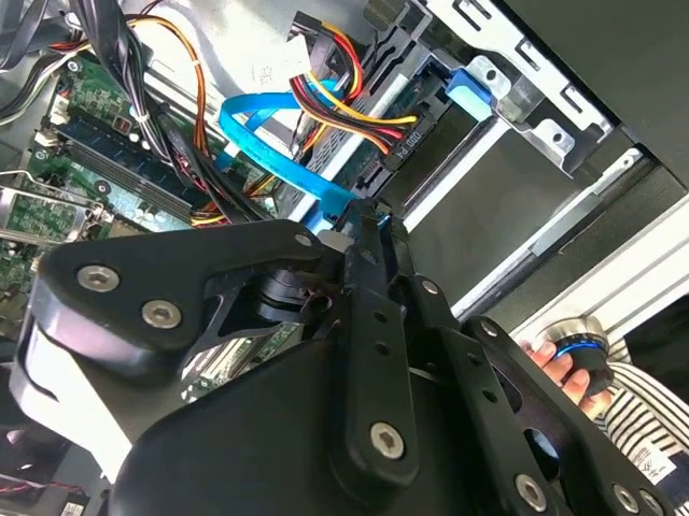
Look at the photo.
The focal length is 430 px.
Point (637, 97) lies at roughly 13.3 centimeters from the camera.
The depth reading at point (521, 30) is 12.5 centimeters.
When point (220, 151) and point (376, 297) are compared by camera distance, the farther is point (220, 151).
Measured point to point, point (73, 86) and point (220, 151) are 10.1 centimeters apart.
